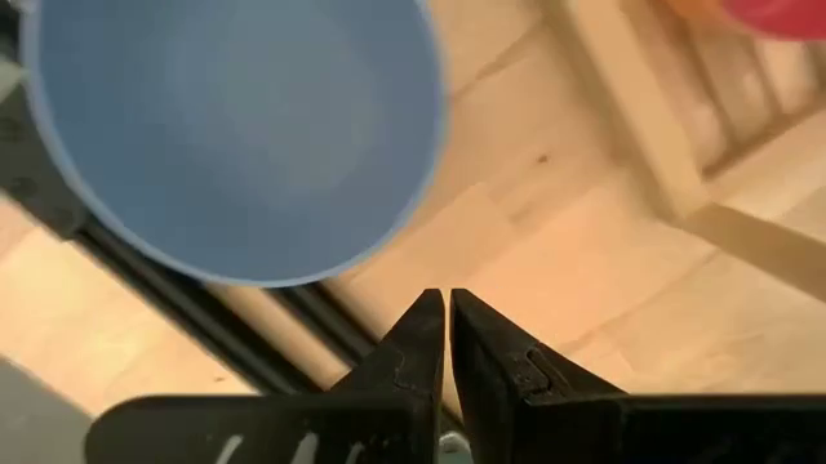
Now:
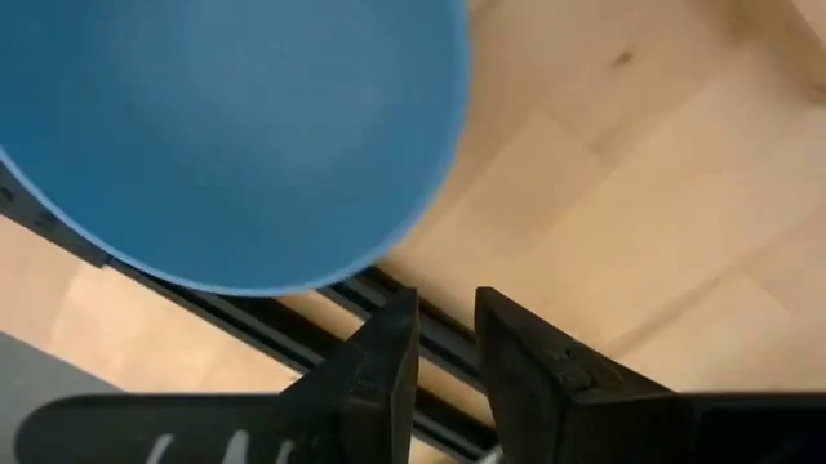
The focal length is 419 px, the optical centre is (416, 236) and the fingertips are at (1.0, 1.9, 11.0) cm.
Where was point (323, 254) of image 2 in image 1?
[299, 259]
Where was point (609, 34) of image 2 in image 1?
[535, 137]
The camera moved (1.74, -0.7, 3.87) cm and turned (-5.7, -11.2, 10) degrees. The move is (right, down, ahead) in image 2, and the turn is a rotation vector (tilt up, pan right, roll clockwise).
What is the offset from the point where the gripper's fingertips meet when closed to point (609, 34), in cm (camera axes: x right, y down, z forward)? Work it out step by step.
In image 1: (535, 137)
Lens distortion: small, but there's too little parallax to triangulate reliably
Estimated depth ≈ 16.7 cm
Right of the camera ≈ 7.8 cm
Down from the camera ≈ -8.2 cm
From the fingertips = (right, down, depth) - fingertips = (7.8, -8.2, 16.7) - (1.0, 1.9, 11.0) = (6.8, -10.1, 5.7) cm
Would closing now pinch that exact spot? no
